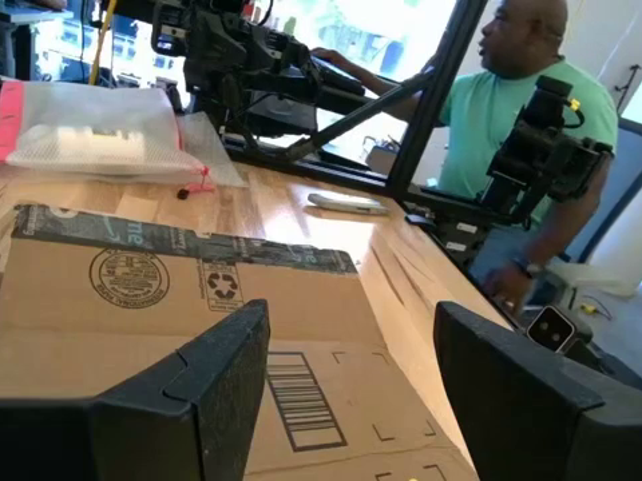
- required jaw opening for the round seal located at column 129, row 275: 5.0 centimetres
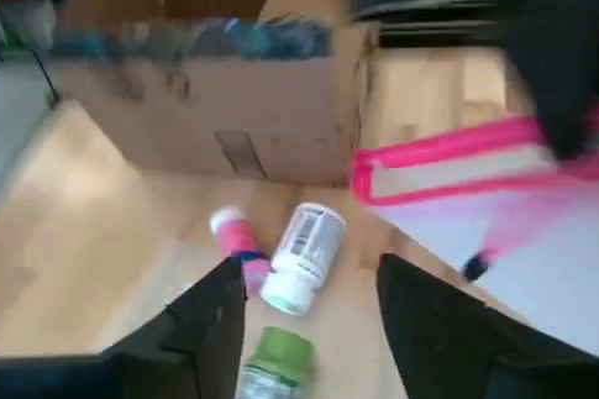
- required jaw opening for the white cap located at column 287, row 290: 4.5 centimetres
